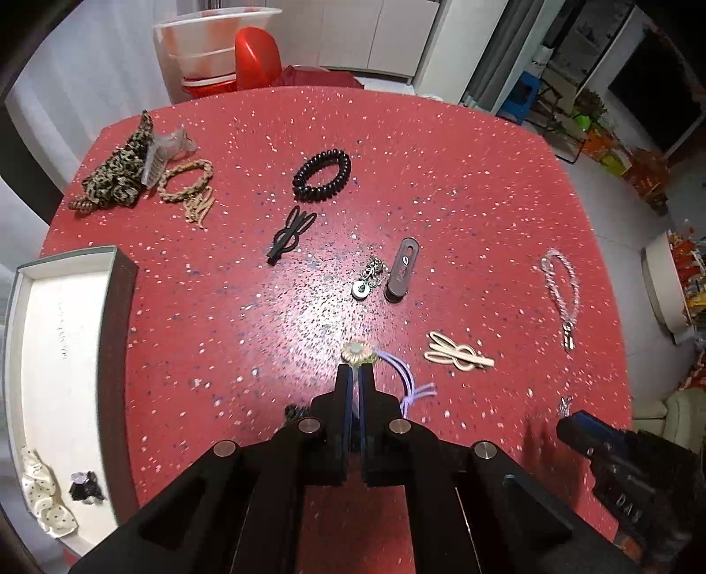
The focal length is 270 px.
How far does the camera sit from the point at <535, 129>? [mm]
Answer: 1364
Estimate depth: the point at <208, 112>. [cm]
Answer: 24.8
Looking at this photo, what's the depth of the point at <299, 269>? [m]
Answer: 0.197
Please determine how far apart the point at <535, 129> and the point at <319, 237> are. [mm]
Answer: 2139
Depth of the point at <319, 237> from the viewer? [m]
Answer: 0.207
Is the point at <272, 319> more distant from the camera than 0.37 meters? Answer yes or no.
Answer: no
